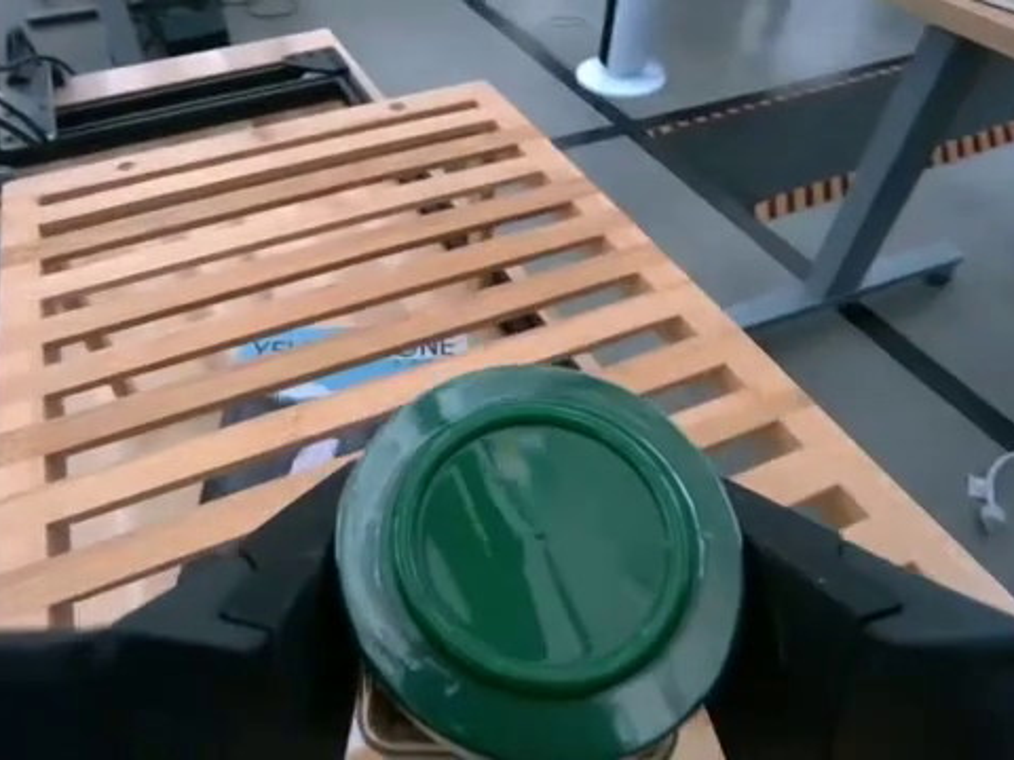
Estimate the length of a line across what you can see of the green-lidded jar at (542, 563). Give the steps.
Actual size ≈ 4.3 cm
Endpoints: (339, 563), (740, 563)
Size in the image = 740 - 339 = 401 px
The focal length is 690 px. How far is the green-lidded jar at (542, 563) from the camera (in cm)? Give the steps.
Distance from the camera = focal length * actual size / size in the image = 690 * 4.3 / 401 = 7.4 cm
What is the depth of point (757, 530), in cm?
7.8
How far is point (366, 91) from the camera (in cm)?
69.9
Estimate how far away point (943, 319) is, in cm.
148.6
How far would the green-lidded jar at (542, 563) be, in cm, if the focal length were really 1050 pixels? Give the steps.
Distance from the camera = focal length * actual size / size in the image = 1050 * 4.3 / 401 = 11.3 cm
